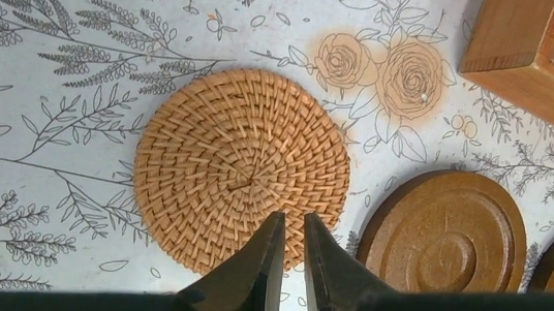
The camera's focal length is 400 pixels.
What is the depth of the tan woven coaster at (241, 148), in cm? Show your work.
Physical size: about 9.8 cm
Edges: (134, 177), (349, 163)
Apparent size = sqrt((349 - 134)^2 + (177 - 163)^2) = 215 px
Depth = focal length * physical size / apparent size = 400 * 9.8 / 215 = 18.2 cm
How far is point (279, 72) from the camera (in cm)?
18.6
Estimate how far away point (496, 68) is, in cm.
19.1
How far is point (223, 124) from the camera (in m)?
0.175
